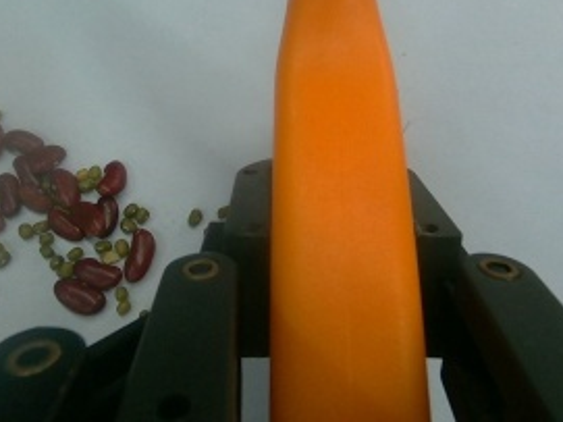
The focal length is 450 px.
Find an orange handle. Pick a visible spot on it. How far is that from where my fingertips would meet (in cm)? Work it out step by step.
Where the fingertips would meet: pixel (317, 198), depth ≈ 11.2 cm
Orange handle: pixel (347, 360), depth ≈ 6.4 cm
Ahead = object depth - fingertip depth = 6.4 - 11.2 = -4.8 cm
Right of the fingertips ≈ 0.1 cm
Down from the fingertips ≈ 2.0 cm
Total distance = √(ahead² + right² + down²) = √((-4.8)² + 0.1² + 2.0²) = 5.2 cm
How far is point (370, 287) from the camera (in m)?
0.069
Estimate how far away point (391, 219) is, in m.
0.074
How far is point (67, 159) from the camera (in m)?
0.161
